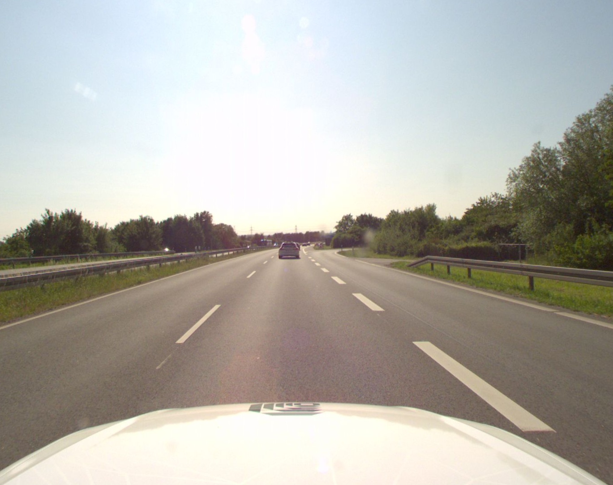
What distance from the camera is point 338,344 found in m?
6.41

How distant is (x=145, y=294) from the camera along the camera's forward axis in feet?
41.7

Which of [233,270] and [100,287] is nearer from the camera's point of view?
[100,287]

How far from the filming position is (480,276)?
16397 mm

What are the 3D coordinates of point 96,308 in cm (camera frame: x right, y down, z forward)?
(-505, 155, 1006)

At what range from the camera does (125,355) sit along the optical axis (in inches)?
227

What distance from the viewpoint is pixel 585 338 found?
269 inches

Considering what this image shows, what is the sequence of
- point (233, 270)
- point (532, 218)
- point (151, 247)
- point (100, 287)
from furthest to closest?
point (151, 247) → point (532, 218) → point (233, 270) → point (100, 287)

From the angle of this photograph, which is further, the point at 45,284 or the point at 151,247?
the point at 151,247

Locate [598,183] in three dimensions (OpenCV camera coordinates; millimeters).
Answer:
(19459, -3951, 30593)

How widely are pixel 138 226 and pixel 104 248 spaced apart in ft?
75.5

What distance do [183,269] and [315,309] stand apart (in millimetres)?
16415

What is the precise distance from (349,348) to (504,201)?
6617 centimetres

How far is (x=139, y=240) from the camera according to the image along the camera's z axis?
73.2 meters

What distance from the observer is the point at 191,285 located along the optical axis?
49.7 ft

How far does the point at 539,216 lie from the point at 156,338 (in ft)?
103

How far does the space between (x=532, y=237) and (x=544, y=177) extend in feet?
16.6

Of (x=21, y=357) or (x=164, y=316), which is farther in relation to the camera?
(x=164, y=316)

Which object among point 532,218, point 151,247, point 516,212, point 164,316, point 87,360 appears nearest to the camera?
point 87,360

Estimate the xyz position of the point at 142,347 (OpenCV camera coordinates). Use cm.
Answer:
(-243, 151, 622)

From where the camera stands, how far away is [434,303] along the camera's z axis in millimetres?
10616

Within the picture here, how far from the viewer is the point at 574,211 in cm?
3089

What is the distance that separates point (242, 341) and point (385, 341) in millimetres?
2173
